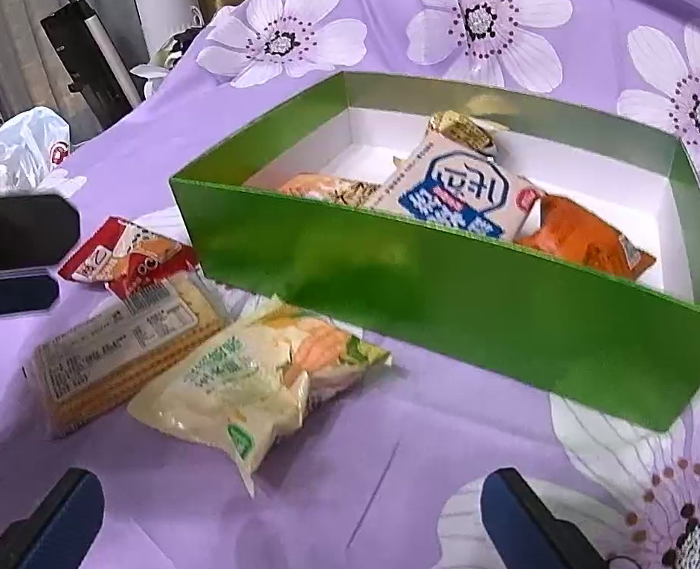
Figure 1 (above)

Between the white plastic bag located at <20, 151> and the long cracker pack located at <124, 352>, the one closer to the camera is the long cracker pack.
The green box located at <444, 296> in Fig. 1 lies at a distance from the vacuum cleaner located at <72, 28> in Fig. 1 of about 135 cm.
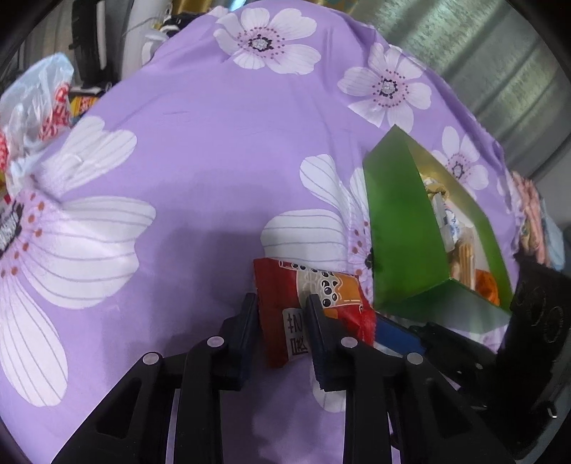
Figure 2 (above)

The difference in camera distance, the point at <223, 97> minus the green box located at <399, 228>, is 4 cm.
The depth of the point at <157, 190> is 12 cm.
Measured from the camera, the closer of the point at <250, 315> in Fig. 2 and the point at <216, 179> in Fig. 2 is the point at <250, 315> in Fig. 2.
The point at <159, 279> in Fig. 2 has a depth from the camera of 10 cm.
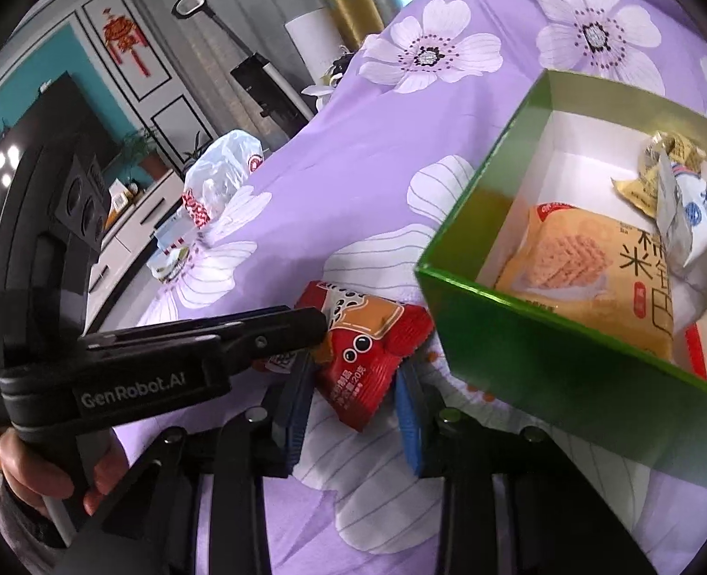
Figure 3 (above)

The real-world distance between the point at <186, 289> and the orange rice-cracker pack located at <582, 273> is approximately 27 cm.
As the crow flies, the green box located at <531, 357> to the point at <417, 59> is 50 cm.
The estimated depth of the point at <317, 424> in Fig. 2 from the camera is 10 cm.
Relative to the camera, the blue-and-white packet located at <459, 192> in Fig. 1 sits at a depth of 21 cm.
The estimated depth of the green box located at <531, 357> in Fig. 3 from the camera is 6 cm.
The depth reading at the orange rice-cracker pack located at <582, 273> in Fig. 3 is 8 cm.
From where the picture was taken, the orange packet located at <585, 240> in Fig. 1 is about 19 cm away.
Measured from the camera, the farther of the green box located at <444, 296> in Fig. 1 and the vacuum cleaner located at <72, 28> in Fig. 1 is the vacuum cleaner.
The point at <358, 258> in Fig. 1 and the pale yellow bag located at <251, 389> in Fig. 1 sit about 7 cm from each other.
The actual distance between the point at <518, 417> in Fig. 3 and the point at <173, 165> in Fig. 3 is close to 229 cm.
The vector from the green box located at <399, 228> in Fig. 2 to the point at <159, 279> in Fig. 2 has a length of 17 cm.
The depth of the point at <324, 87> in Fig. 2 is 37 cm.
